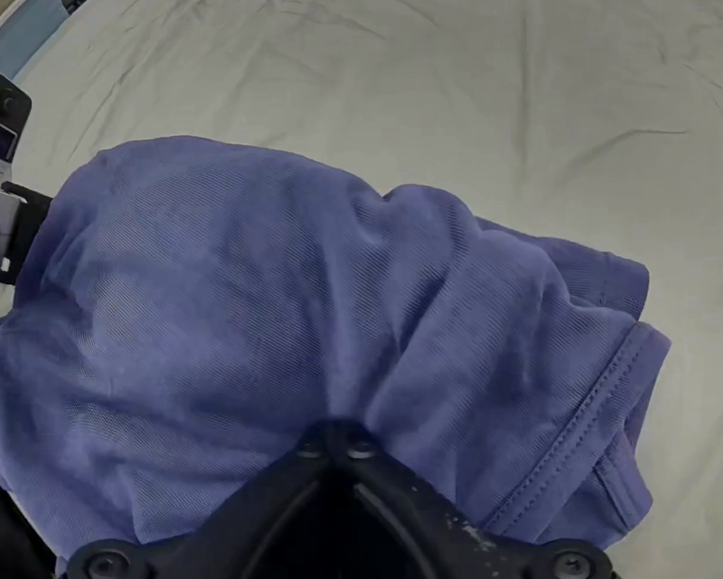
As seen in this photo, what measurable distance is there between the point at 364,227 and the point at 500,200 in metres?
0.060

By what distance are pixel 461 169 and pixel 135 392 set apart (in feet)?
0.481

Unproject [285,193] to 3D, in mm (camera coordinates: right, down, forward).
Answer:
(-23, -30, 100)

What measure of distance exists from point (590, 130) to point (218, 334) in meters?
0.180

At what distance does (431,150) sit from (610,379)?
4.38 inches

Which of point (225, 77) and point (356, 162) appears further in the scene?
point (225, 77)

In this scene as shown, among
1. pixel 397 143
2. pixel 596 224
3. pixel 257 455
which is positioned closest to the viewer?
pixel 257 455

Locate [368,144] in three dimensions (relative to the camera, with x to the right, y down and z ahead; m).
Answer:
(0.003, -0.064, 0.139)

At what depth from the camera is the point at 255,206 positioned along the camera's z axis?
9.9 centimetres

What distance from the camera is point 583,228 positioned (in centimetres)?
11.4

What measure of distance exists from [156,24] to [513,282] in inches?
16.17

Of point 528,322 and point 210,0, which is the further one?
point 210,0

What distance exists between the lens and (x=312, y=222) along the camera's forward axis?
0.100 meters

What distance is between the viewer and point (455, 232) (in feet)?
0.324

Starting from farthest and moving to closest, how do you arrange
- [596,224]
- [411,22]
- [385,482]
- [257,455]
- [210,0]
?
[210,0]
[411,22]
[596,224]
[257,455]
[385,482]

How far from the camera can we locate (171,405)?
0.292ft

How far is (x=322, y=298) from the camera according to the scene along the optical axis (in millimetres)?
99

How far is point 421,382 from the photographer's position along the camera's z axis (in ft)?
0.301

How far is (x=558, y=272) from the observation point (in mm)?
101

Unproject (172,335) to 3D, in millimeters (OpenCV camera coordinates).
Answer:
(-57, 14, 90)

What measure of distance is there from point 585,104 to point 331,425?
0.187 metres

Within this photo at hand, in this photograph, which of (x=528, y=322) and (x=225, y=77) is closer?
(x=528, y=322)

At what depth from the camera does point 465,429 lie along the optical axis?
91mm
